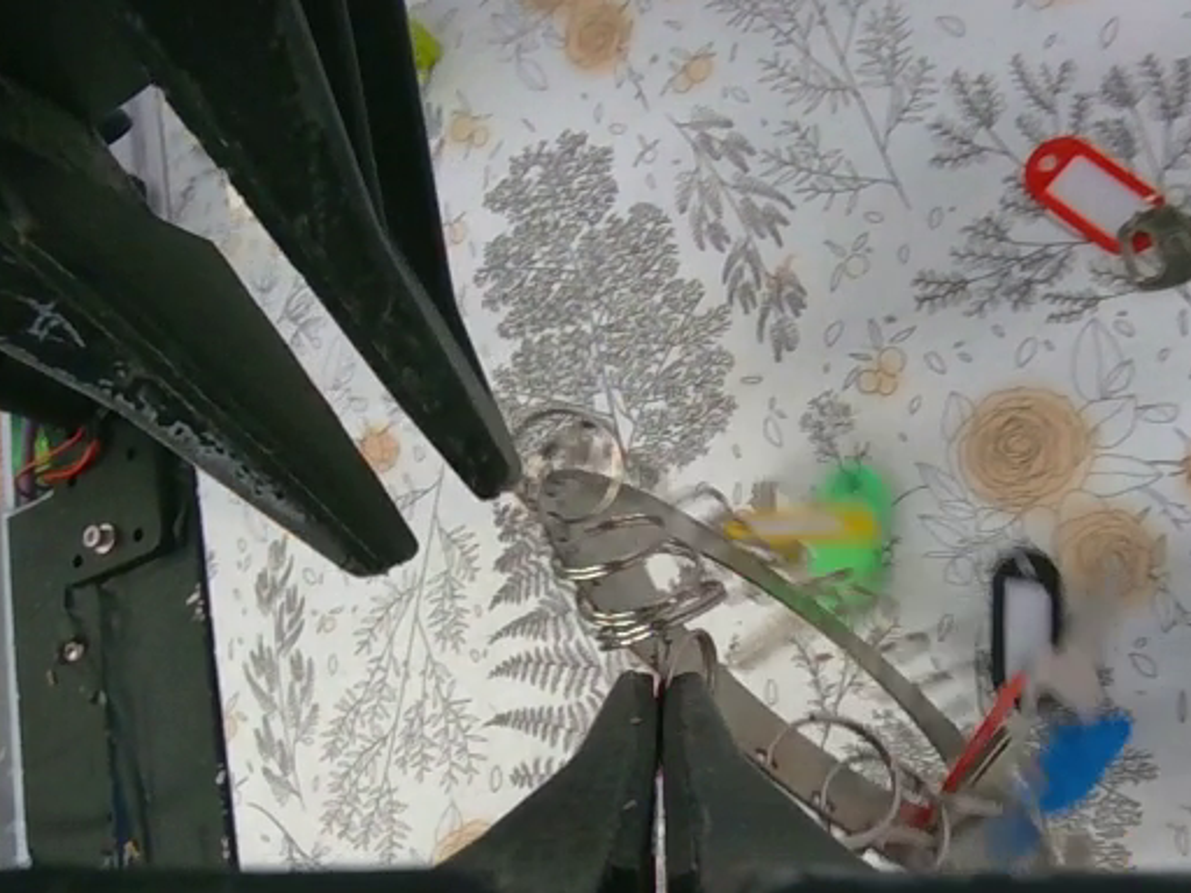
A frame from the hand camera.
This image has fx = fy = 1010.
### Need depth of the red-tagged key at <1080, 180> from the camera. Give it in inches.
About 12.3 inches

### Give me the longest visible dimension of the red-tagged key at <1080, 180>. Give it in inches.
About 1.4 inches

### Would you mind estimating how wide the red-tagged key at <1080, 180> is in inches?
About 0.9 inches

